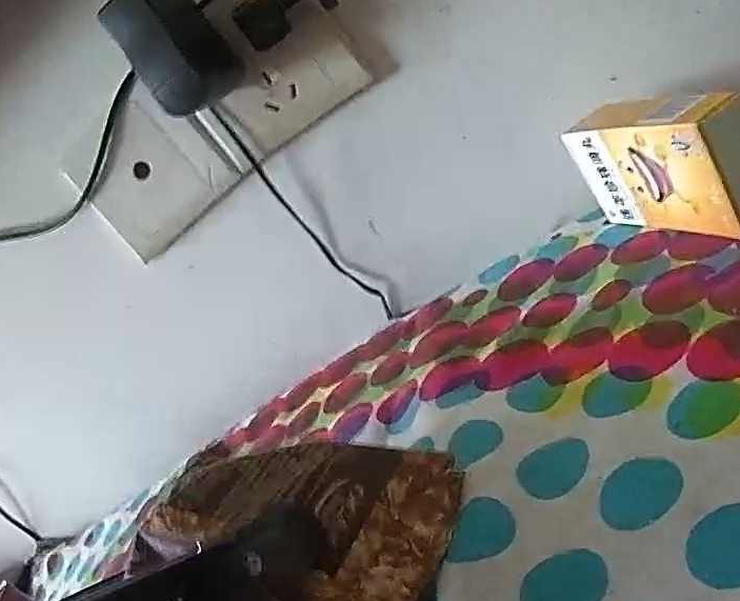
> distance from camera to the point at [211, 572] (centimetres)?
12.9
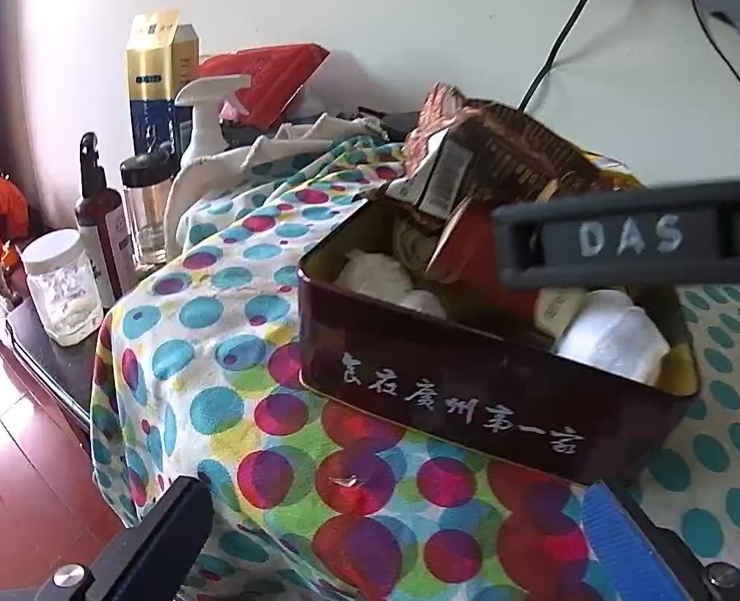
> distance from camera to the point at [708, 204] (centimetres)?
6.4
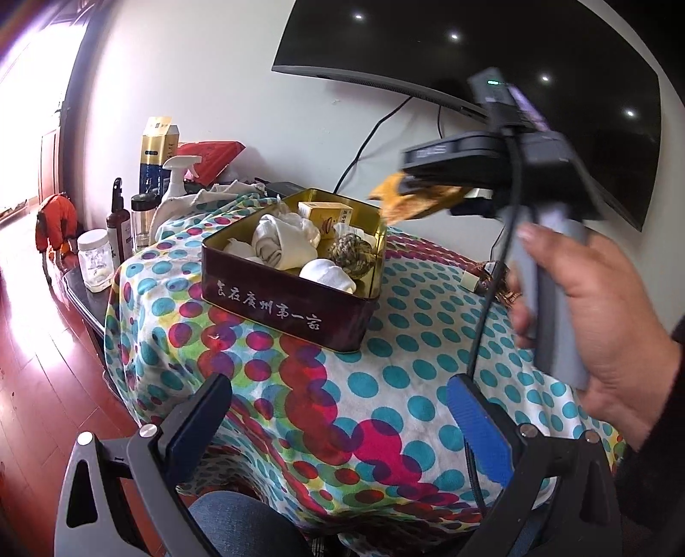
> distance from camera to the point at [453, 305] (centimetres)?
34.5
